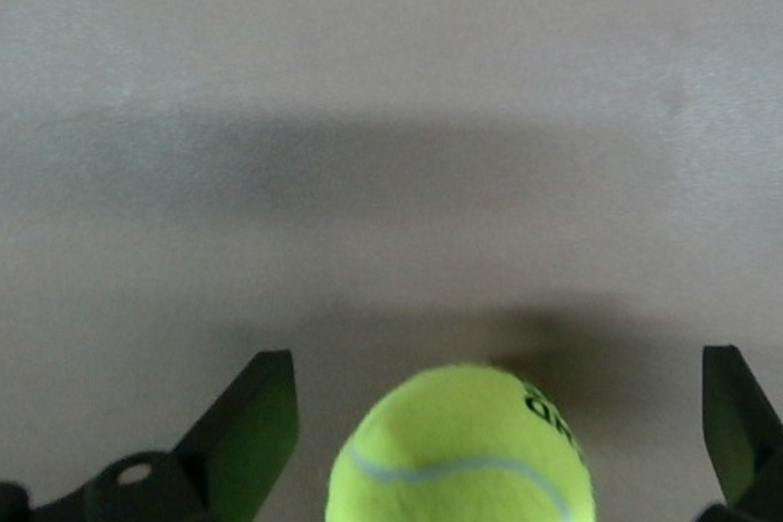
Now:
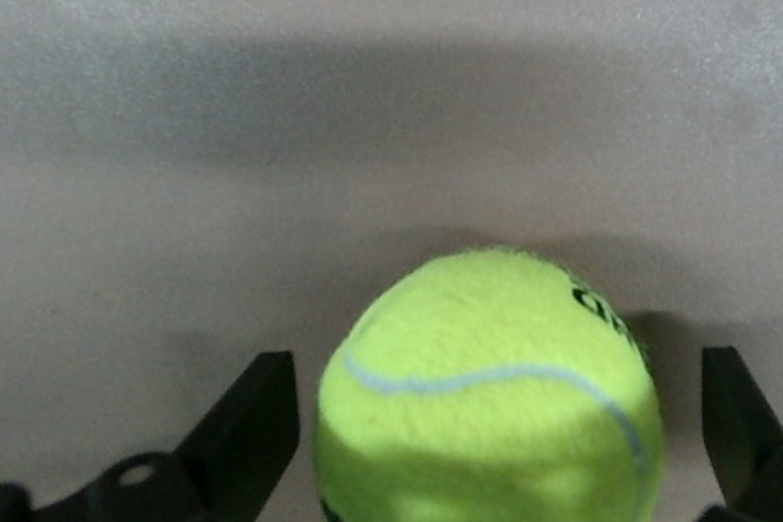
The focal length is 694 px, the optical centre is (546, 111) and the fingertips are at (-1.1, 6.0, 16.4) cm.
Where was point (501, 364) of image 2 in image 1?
[470, 458]
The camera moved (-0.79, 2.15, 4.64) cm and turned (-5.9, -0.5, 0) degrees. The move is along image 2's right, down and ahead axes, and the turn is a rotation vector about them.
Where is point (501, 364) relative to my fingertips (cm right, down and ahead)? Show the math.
In image 1: (470, 458)
Lens distortion: small
Without the rotation = (470, 458) rotated by (5.9, 0.5, 0) degrees = (479, 372)
Parallax in x = 479 - 501 = -22 px
Pixels from centre = 479 - 546 = -67 px
Depth = (focal length · move right - pixels from centre · move ahead) / parallax = (694 · (-0.79) - (-67) · 4.64) / (-22) = (-548.26 - (-310.88)) / (-22) = -237.38 / (-22) = 10.8 cm
Right of the camera = (x - centre x) · depth / focal length = (501 - 546) · 10.8 / 694 = -0.7 cm
Down from the camera = (y - centre y) · depth / focal length = (364 - 111) · 10.8 / 694 = 3.9 cm
Offset = (right, down, depth) - fingertips = (-0.7, 3.9, 10.8) - (-1.1, 6.0, 16.4) = (0.4, -2.1, -5.6) cm
Between the fingers? no
